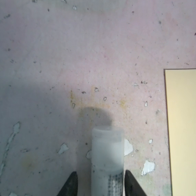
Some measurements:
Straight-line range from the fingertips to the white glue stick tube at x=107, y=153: 2.5cm.
